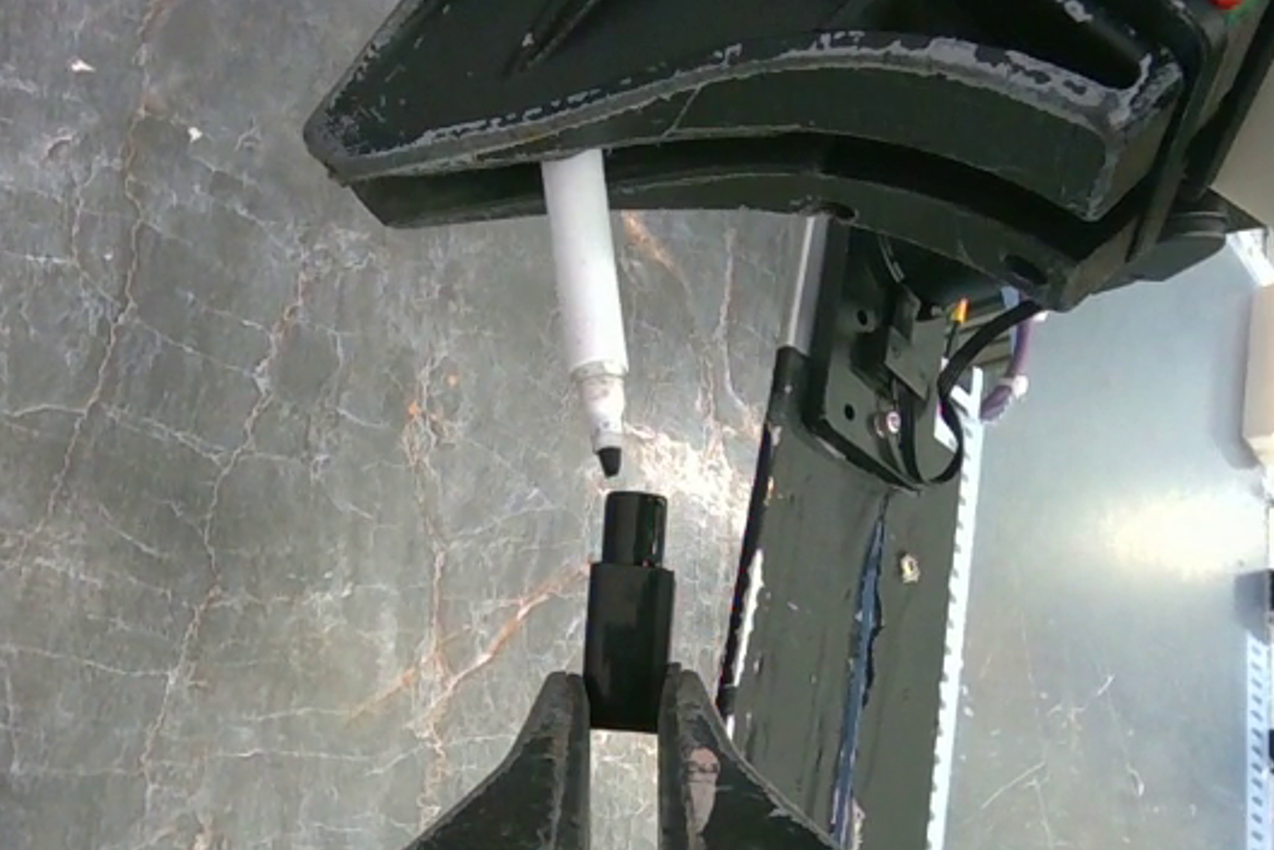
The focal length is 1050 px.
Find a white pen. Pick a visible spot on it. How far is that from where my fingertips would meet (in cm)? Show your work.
Where the fingertips would meet: pixel (626, 687), depth ≈ 14.9 cm
White pen: pixel (576, 191), depth ≈ 15.6 cm
Forward = object depth − fingertip depth = 15.6 − 14.9 = 0.7 cm
Right of the fingertips ≈ -0.8 cm
Down from the fingertips ≈ -7.4 cm
Distance = √(forward² + right² + down²) = √(0.7² + (-0.8)² + (-7.4)²) = 7.5 cm
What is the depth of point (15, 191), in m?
0.201
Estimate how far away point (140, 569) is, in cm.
20.9
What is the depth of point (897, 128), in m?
0.135
